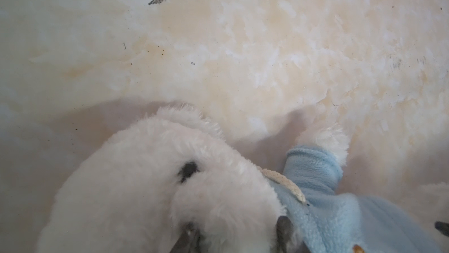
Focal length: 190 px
Report the dark eye at (188,169)'s offset above or below the gripper's aim line in the tool frame. Report lengths in inches. Leave out the unit. Count down as positive.
-0.9
Do you know how far the fingertips are from the teddy bear at (164,178), in inches? Leave out the unit.
1.7
What's the depth to the light blue fleece shirt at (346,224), in inches? Leave out the unit.
4.2
What left-right shift would put the TCP in line with the dark eye at (188,169), in inches? Leave out the unit. Positive means left.
1.0
